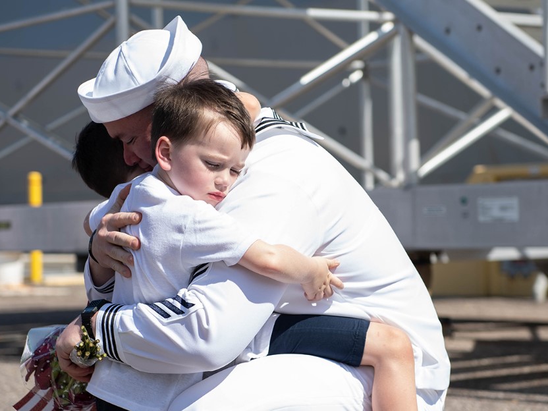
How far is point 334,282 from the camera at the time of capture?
197cm

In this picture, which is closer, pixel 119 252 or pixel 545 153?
pixel 119 252

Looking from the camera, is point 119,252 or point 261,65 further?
point 261,65

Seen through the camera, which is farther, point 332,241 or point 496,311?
point 496,311

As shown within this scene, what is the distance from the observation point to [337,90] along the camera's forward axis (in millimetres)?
8955

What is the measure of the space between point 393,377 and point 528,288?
32.4 feet

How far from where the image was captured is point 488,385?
546cm

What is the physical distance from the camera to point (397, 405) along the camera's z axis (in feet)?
6.52

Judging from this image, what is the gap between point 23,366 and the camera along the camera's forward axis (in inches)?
93.4

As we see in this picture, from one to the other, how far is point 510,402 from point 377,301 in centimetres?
310

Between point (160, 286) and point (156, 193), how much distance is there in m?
0.18

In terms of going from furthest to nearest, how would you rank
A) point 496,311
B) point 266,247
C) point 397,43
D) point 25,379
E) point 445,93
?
point 445,93 > point 496,311 > point 397,43 > point 25,379 > point 266,247

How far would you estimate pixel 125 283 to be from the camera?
207 centimetres

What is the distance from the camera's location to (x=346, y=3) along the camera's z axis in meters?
12.1

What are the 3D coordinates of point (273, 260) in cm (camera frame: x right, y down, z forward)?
(0, 10, 186)

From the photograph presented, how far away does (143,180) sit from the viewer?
2.03m

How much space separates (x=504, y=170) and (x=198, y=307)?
932 centimetres

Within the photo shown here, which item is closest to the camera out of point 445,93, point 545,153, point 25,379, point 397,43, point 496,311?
point 25,379

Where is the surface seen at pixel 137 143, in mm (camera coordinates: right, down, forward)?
(-308, -139, 2325)

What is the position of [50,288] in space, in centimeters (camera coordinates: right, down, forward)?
(-322, 119, 1483)

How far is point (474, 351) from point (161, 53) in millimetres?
5074

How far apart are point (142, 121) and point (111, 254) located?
362 millimetres

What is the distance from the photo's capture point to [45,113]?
52.8 feet
